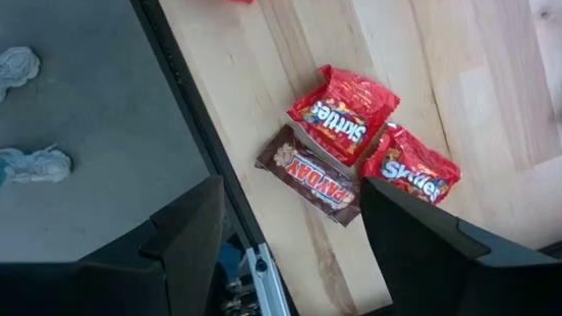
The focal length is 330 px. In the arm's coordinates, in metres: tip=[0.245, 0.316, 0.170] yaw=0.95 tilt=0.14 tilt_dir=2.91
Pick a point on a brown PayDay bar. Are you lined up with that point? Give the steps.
Brown PayDay bar: pixel (308, 173)
Going straight down, the gripper lands at: (294, 117)
Offset right in the picture ~ 0.012 m
Offset up in the picture ~ -0.044 m
Picture right, in the arm's axes = (cos(yaw), sin(yaw)) = (cos(0.95), sin(0.95)) = (0.582, 0.813)
Picture up, in the arm's axes = (-sin(yaw), cos(yaw)) = (-0.813, 0.582)
Move = offset right * picture right + offset up * picture up = 0.012 * (0.582, 0.813) + (-0.044) * (-0.813, 0.582) = (0.043, -0.016) m
Target = tip + move = (0.245, 0.316) + (0.043, -0.016) = (0.288, 0.300) m
Distance to move = sqrt(0.043**2 + (-0.016)**2) = 0.046 m
Lined up (within 0.02 m)? 0.046 >= 0.02, so no
